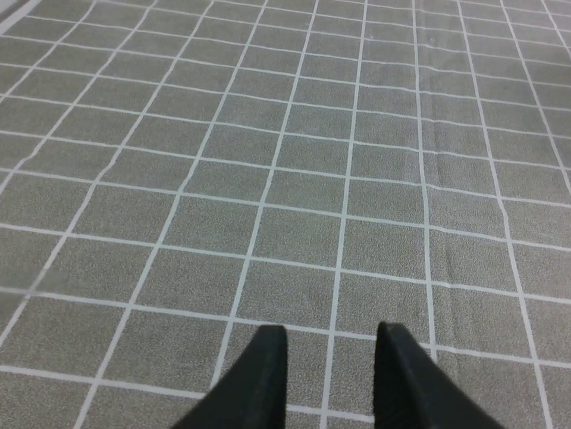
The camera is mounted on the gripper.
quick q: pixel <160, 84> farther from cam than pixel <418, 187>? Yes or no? Yes
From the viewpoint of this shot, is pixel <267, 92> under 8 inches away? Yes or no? No
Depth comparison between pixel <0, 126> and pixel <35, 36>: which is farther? Pixel <35, 36>
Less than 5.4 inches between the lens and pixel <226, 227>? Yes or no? No
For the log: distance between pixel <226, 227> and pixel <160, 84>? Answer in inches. 6.4 inches
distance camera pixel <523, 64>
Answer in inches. 18.6 inches
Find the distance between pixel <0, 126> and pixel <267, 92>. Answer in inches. 7.1 inches
